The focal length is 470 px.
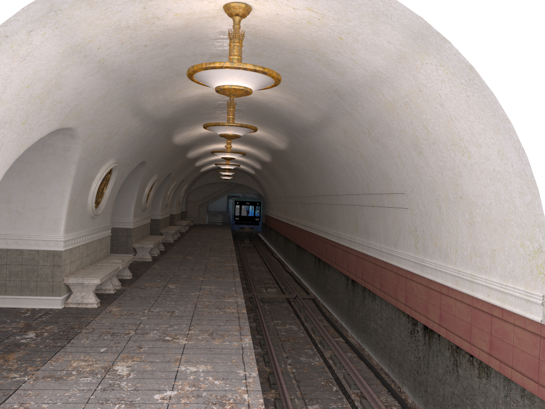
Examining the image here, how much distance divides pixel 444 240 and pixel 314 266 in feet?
30.9

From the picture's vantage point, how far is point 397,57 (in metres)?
4.87

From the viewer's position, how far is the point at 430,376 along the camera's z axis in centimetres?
672

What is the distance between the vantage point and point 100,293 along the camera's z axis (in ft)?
30.4

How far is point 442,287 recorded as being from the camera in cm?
625

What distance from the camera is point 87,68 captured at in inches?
214

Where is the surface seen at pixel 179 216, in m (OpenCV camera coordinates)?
(-5.60, 0.72, 28.45)

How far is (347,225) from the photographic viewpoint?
11.1 meters

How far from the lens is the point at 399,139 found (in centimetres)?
648

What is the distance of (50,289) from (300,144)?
21.8 feet

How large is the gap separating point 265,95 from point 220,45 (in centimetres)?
276

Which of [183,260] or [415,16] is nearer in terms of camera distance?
[415,16]

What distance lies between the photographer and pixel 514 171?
439 cm

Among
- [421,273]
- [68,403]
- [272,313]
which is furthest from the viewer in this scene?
[272,313]

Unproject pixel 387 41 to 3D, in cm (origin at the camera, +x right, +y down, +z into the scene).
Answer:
(115, -163, 472)

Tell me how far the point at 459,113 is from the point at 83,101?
15.1 ft

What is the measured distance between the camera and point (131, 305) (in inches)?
330

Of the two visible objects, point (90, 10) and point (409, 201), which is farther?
point (409, 201)

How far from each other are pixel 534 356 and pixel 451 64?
280 cm

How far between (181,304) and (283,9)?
5.62 metres

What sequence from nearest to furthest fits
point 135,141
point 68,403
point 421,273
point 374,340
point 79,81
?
1. point 68,403
2. point 79,81
3. point 421,273
4. point 374,340
5. point 135,141

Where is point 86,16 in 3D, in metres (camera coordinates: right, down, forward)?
(-1.72, -1.74, 4.36)

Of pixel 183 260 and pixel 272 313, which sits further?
pixel 183 260
